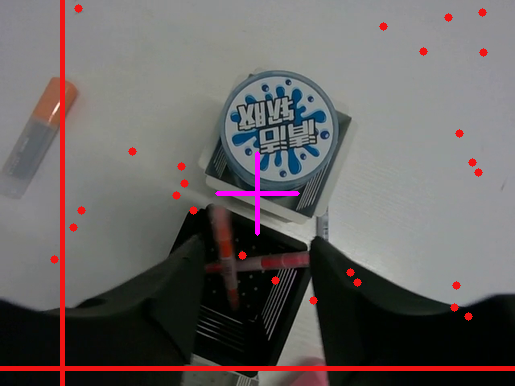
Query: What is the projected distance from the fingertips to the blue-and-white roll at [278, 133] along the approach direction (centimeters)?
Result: 6 centimetres
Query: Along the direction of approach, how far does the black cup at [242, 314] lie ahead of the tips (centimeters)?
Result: 3 centimetres
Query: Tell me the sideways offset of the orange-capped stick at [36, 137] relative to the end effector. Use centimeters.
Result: Left 20 centimetres
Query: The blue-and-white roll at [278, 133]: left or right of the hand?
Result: Right
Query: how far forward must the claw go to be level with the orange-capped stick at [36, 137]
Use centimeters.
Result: 15 centimetres
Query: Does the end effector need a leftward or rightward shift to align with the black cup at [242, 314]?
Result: Left
